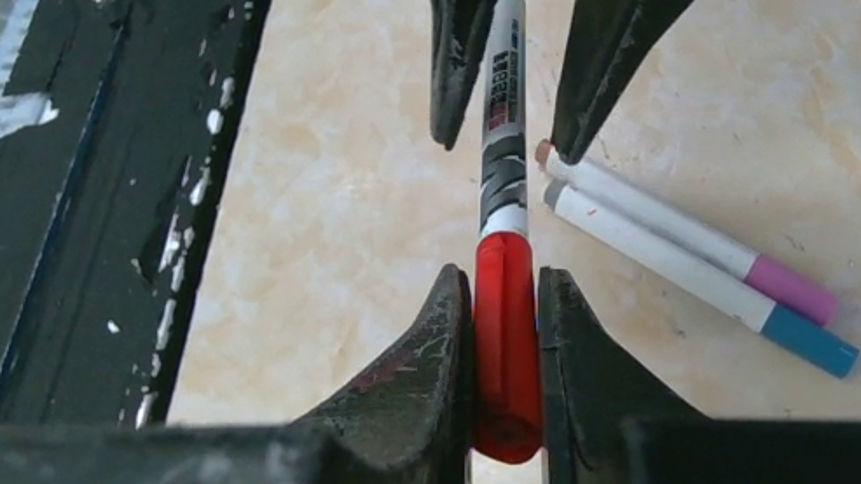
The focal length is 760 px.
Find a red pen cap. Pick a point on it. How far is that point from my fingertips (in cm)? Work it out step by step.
Where the fingertips would meet: at (520, 286), depth ≈ 14.9 cm
Red pen cap: at (505, 437), depth ≈ 11.6 cm
Ahead = object depth - fingertip depth = 11.6 - 14.9 = -3.3 cm
Right of the fingertips ≈ -0.1 cm
Down from the fingertips ≈ 1.9 cm
Straight-line distance = √(ahead² + right² + down²) = √((-3.3)² + (-0.1)² + 1.9²) = 3.8 cm
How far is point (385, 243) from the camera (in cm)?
29.6
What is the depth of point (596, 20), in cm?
14.8
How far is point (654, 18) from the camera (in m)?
0.137
